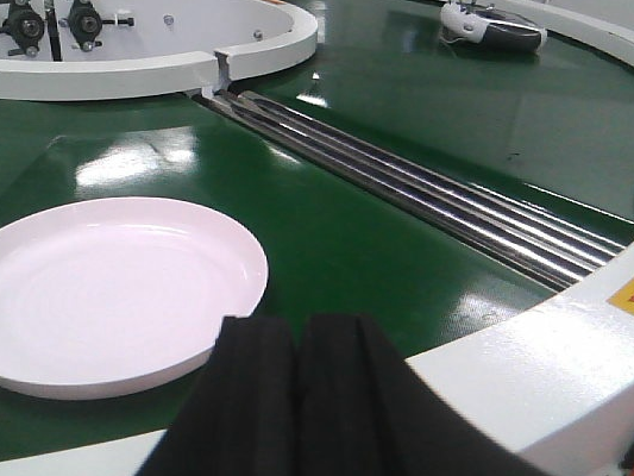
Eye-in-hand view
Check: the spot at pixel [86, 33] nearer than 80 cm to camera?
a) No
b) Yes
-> a)
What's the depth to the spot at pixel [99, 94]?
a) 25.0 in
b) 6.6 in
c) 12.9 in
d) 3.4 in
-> a)
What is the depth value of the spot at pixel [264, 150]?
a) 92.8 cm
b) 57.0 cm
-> b)
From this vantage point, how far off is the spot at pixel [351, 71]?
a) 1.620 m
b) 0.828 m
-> b)
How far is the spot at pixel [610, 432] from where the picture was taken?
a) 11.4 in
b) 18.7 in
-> a)
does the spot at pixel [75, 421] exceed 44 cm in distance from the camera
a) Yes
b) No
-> b)
